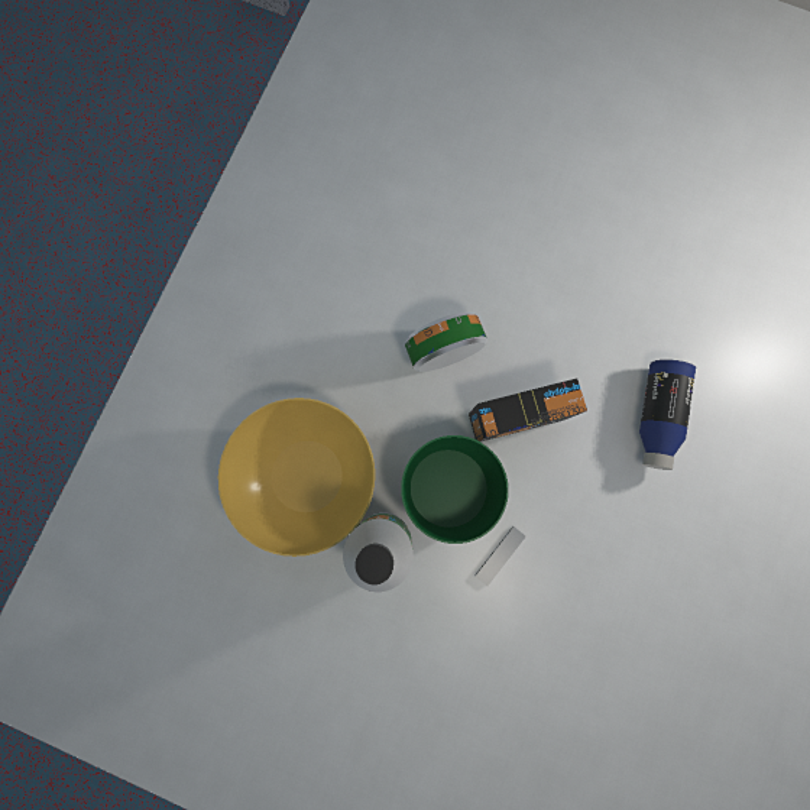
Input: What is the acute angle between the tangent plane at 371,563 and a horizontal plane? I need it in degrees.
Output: 0
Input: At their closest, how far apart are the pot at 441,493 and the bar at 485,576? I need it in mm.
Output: 36
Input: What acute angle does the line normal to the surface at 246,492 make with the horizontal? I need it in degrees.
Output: 40
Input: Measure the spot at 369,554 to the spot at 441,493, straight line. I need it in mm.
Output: 192
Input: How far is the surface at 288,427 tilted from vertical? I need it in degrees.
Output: 45
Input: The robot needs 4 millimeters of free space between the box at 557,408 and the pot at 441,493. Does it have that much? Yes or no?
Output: Yes.
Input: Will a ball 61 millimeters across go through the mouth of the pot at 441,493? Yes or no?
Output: Yes.
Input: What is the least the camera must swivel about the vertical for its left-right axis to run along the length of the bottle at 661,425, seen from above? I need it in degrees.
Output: 78
